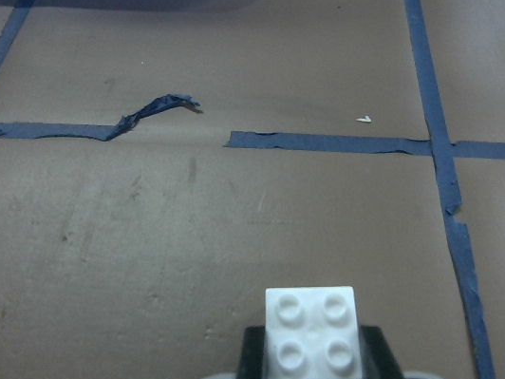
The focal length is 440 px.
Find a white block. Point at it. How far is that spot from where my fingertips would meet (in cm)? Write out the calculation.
Where the fingertips would meet: at (312, 354), depth ≈ 16.0 cm
White block: at (312, 348), depth ≈ 14.9 cm
Ahead = object depth − fingertip depth = 14.9 − 16.0 = -1.1 cm
Right of the fingertips ≈ -0.1 cm
Down from the fingertips ≈ -0.6 cm
Straight-line distance = √(ahead² + right² + down²) = √((-1.1)² + (-0.1)² + (-0.6)²) = 1.3 cm
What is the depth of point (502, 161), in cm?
21.6
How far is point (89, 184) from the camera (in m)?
0.205
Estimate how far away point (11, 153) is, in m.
0.213
